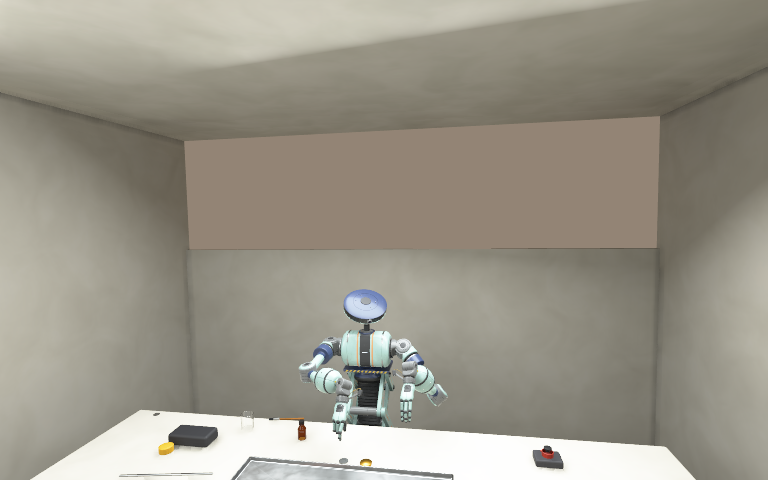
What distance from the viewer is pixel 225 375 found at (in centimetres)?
369.4

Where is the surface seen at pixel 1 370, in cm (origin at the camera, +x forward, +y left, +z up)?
(216.7, 203.9, -69.6)

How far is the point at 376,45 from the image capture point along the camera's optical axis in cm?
165.4

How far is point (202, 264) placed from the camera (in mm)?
3658

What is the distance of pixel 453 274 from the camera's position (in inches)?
129.64

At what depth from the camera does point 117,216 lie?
2925 millimetres

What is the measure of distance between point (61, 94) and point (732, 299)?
3862mm

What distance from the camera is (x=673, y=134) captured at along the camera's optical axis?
2832 millimetres

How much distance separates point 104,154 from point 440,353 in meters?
2.900

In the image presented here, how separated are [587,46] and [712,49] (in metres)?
0.572

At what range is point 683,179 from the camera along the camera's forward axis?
8.904 feet

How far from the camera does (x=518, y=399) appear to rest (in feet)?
10.742

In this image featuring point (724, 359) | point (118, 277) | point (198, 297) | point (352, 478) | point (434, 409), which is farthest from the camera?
point (198, 297)

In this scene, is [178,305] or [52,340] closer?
[52,340]

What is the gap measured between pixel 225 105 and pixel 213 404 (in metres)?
2.708

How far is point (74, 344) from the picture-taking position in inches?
101.81

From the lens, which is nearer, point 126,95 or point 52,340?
point 126,95

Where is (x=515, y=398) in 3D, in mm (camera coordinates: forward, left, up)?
(3278, -1060, -1278)

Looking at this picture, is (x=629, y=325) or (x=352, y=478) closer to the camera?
(x=352, y=478)

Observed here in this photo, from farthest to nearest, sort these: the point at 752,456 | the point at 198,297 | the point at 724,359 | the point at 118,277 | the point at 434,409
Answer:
1. the point at 198,297
2. the point at 434,409
3. the point at 118,277
4. the point at 724,359
5. the point at 752,456

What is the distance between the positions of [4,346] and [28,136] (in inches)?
46.01

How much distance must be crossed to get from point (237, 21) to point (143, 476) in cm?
195.3

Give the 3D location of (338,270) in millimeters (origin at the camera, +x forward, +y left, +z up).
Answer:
(3451, 386, -259)
